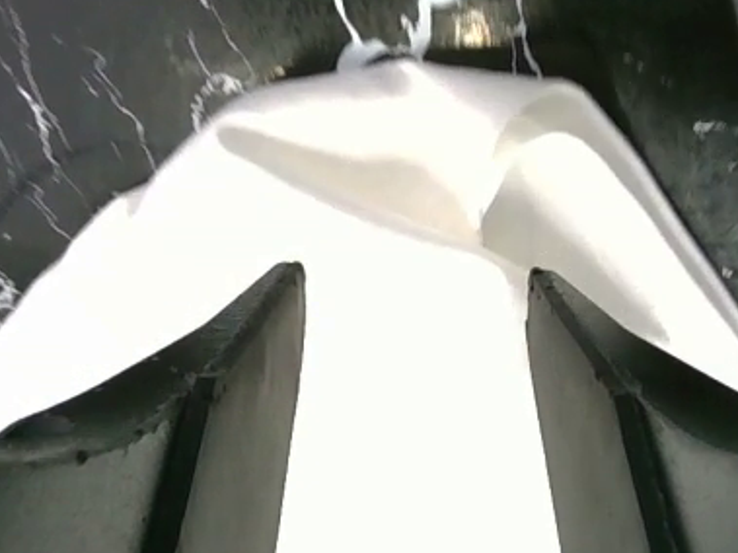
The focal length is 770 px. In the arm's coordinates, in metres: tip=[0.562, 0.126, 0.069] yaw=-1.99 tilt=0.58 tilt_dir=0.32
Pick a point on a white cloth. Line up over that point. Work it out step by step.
White cloth: at (497, 168)
Spot straight below the gripper: (487, 191)
Gap right in the picture ≈ 0.002 m
Gap up in the picture ≈ 0.006 m
Picture right, in the arm's axes = (cos(yaw), sin(yaw)) = (cos(-1.99), sin(-1.99)) = (-0.407, -0.913)
Picture up, in the arm's axes = (-sin(yaw), cos(yaw)) = (0.913, -0.407)
Move = gap right × picture right + gap up × picture up = 0.002 × (-0.407, -0.913) + 0.006 × (0.913, -0.407) = (0.005, -0.004) m
Goal = tip + move = (0.562, 0.126) + (0.005, -0.004) = (0.567, 0.122) m
Length of the move = √(0.005² + (-0.004)²) = 0.006 m
Lined up to begin with (within 0.02 m)? 0.006 < 0.02, so yes
